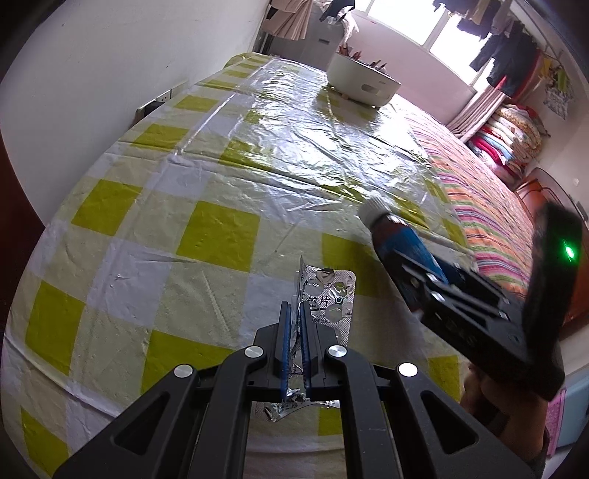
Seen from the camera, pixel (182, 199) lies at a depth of 172 mm.
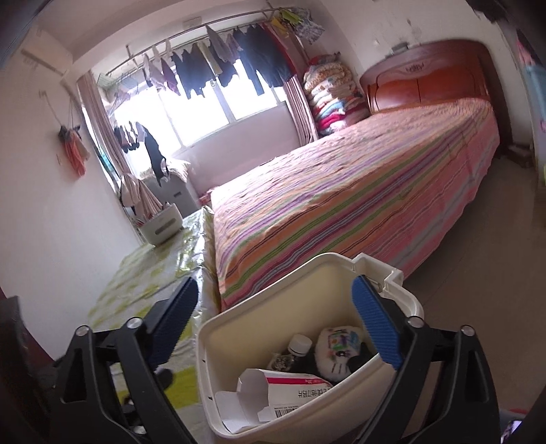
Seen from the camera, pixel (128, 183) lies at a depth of 1549 mm.
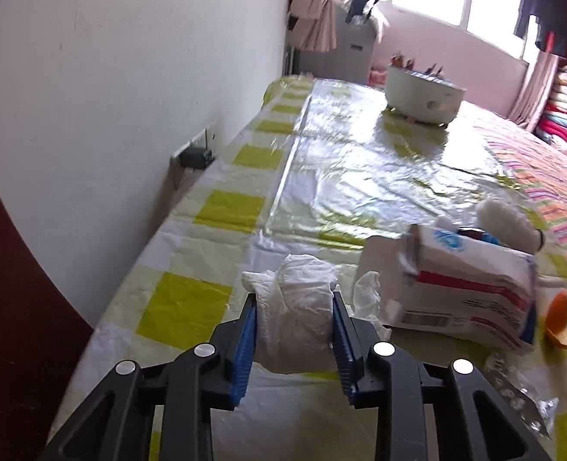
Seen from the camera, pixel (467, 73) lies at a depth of 1807 mm.
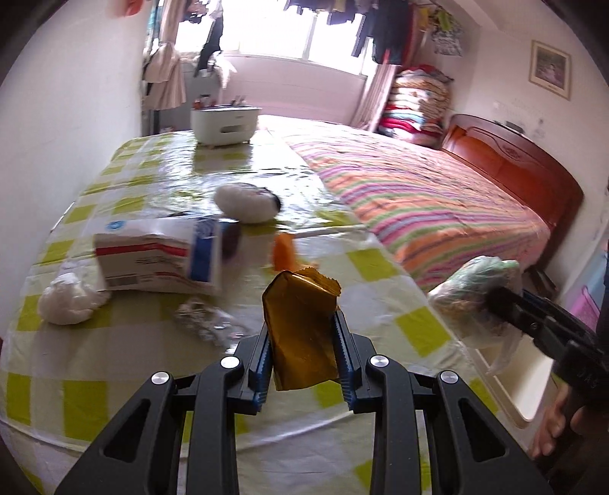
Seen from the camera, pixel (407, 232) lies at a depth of 392 mm.
